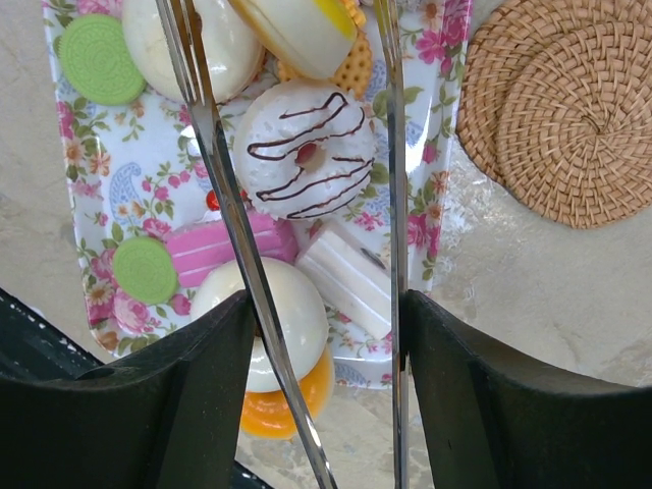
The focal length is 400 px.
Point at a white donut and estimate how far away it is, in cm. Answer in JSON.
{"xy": [300, 112], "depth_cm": 17.0}
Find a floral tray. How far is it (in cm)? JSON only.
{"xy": [137, 183], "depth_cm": 23.9}
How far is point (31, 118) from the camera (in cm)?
23.6
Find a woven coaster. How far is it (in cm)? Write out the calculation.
Location: (574, 138)
Endpoints: (573, 33), (573, 226)
Apparent size = 226 - 33 = 193 px
Real size ≈ 9.5 cm
Depth = focal length · real size / apparent size = 400 · 9.5 / 193 = 19.7 cm
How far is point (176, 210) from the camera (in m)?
0.241
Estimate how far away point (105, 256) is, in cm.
25.4
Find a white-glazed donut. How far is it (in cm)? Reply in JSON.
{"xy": [234, 50], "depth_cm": 18.0}
